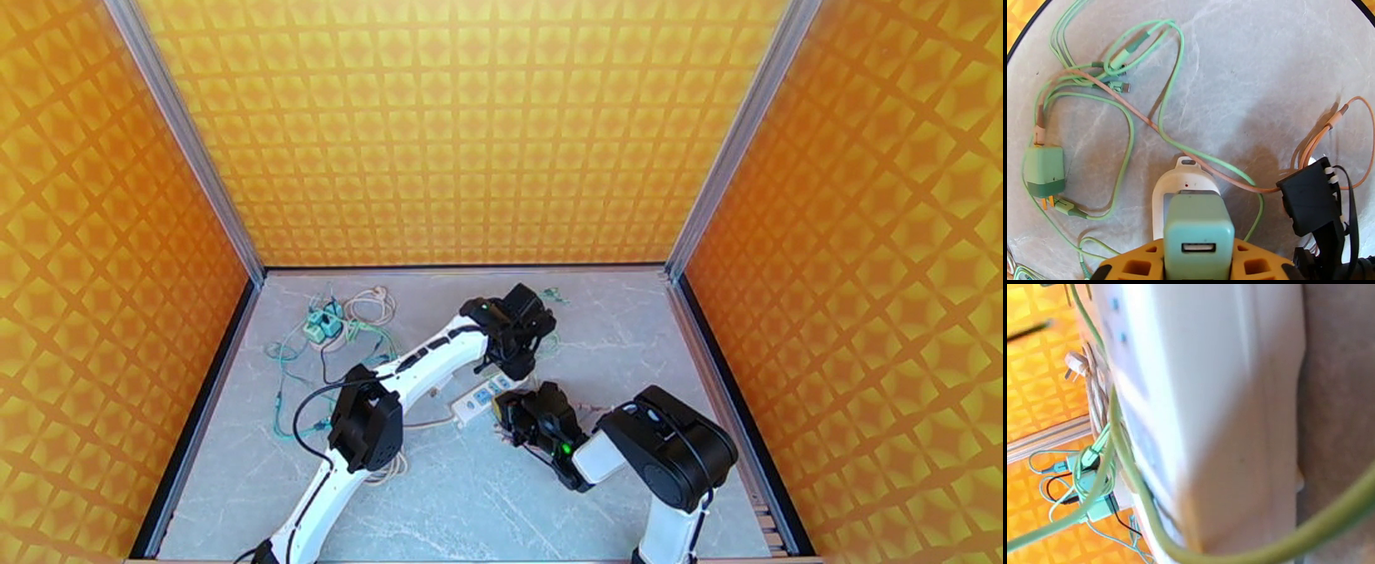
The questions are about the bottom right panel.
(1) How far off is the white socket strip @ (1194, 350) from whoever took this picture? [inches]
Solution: 2.2 in
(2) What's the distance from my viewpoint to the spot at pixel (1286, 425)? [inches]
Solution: 2.7 in
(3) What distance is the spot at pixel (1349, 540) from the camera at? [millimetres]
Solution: 70 mm
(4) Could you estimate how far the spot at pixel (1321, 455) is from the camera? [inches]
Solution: 2.8 in
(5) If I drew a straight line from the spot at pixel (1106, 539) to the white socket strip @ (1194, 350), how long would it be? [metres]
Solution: 0.743 m
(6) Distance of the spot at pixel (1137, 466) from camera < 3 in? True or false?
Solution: False
